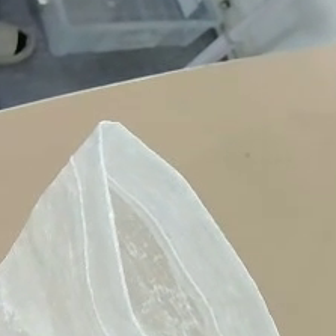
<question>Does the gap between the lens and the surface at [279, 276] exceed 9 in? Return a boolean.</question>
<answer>True</answer>
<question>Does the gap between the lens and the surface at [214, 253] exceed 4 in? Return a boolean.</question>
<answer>True</answer>
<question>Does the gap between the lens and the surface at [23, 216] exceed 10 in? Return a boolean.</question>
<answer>True</answer>
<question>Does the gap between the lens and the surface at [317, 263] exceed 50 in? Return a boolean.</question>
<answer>False</answer>
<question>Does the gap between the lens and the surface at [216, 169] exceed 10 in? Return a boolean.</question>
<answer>True</answer>
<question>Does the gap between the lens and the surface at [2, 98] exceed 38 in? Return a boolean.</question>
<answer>True</answer>
